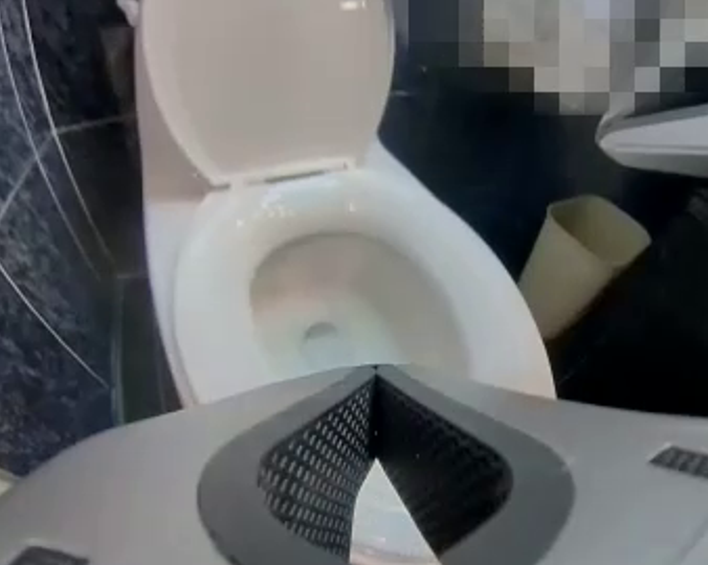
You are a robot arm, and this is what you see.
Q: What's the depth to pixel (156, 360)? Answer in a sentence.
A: The range from the camera to pixel (156, 360) is 0.68 meters.
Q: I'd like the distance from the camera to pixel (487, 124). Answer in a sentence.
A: Pixel (487, 124) is at a depth of 0.89 meters.
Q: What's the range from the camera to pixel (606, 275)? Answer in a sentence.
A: Relative to the camera, pixel (606, 275) sits at a depth of 0.55 meters.
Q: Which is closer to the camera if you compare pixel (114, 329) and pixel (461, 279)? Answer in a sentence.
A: Of pixel (114, 329) and pixel (461, 279), the camera is closer to pixel (461, 279).
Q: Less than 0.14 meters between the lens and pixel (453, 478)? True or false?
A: true
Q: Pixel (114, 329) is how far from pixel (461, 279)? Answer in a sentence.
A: The distance of pixel (461, 279) from pixel (114, 329) is about 0.76 meters.
